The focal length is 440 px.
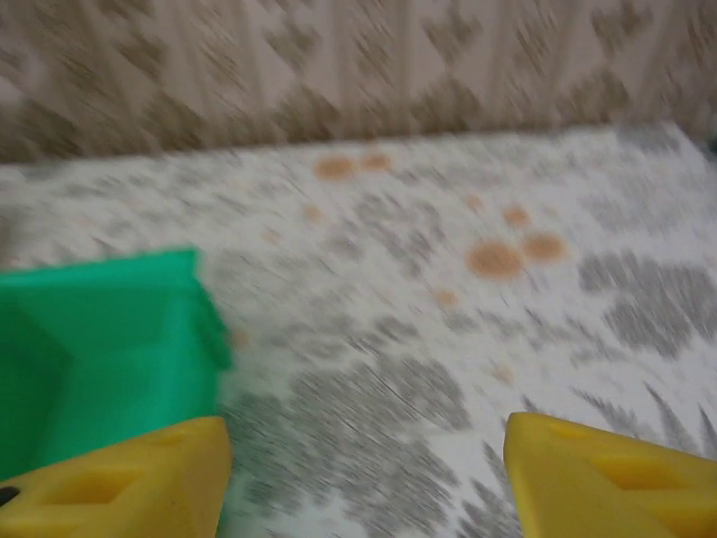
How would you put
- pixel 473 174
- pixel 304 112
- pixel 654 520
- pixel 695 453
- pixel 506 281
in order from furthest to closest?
pixel 304 112 > pixel 473 174 > pixel 506 281 > pixel 695 453 > pixel 654 520

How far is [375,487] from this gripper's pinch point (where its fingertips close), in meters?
0.158

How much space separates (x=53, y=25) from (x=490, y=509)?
510 mm

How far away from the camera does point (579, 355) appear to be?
0.271 meters

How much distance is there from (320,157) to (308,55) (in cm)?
9.3

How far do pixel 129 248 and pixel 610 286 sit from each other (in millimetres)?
377

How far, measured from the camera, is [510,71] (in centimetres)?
40.3

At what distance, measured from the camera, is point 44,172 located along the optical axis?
1.494 feet

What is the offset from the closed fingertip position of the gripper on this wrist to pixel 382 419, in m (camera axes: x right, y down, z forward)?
(0.011, 0.052, 0.161)

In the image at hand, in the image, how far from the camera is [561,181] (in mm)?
385

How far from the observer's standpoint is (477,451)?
23.8cm

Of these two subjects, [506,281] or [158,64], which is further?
[158,64]

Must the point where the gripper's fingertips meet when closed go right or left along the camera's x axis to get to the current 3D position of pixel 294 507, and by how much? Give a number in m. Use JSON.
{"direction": "left", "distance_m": 0.036}

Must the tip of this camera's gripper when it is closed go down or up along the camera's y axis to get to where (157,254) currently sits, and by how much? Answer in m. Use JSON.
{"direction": "up", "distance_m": 0.043}

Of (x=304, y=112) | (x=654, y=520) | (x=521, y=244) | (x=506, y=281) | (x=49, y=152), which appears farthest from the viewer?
(x=49, y=152)

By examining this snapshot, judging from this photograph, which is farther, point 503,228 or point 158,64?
point 158,64

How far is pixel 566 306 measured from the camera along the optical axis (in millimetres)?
296

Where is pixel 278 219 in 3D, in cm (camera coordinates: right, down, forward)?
(-7.2, -4.3, 37.8)

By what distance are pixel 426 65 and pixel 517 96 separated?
0.312 ft

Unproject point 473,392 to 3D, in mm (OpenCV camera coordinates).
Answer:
(67, 74, 260)

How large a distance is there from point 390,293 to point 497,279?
0.079 metres

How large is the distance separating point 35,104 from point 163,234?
22.8 cm

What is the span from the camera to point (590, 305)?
295mm

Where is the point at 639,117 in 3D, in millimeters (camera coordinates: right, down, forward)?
(277, -151, 432)

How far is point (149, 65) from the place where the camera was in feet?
1.351

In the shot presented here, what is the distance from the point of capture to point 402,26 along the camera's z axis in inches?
14.91

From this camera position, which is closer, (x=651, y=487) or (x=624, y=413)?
(x=651, y=487)
